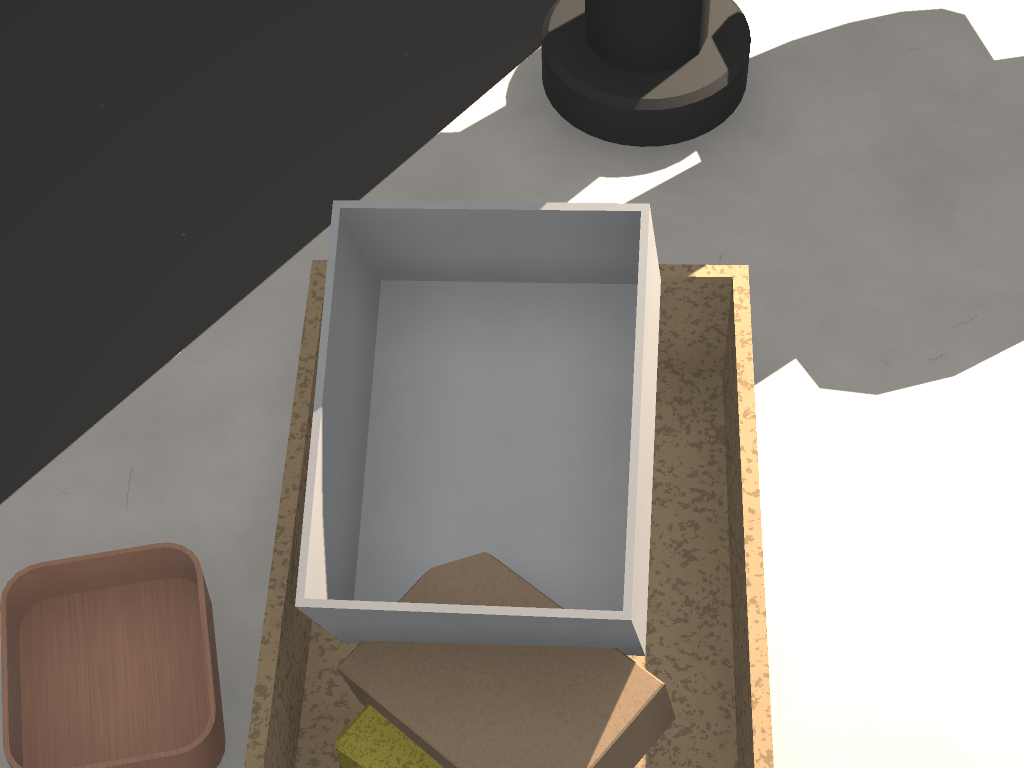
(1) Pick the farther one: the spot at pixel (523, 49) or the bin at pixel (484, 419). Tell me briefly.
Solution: Looks like the spot at pixel (523, 49).
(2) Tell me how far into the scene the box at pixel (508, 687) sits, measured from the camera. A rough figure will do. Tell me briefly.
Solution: 75 centimeters, roughly.
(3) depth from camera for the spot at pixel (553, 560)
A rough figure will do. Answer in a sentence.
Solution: Its depth is about 78 centimeters.
